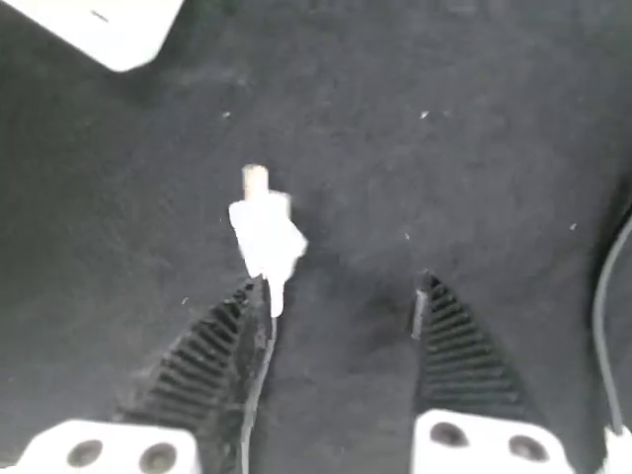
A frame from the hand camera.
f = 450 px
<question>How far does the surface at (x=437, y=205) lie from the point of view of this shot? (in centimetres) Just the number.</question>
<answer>13</answer>
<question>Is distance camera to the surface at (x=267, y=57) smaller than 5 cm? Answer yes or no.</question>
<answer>No</answer>
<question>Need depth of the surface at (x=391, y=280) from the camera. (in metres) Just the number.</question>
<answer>0.14</answer>
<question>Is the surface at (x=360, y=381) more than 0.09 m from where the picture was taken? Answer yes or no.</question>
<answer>Yes</answer>
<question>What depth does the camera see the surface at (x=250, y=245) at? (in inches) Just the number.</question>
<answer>5</answer>
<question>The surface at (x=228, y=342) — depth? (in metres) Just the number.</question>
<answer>0.10</answer>
